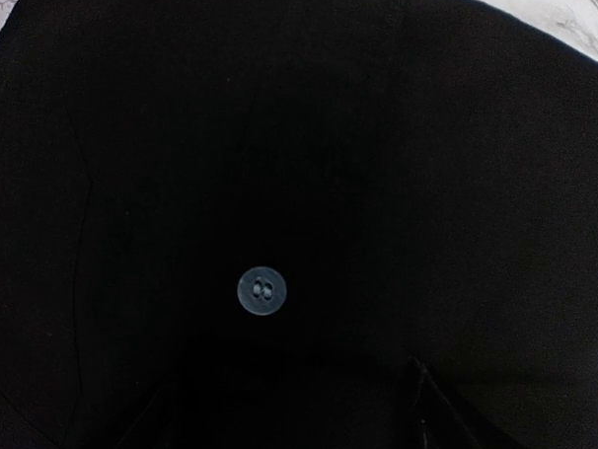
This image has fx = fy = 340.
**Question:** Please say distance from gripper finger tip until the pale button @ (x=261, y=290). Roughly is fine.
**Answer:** 34 mm

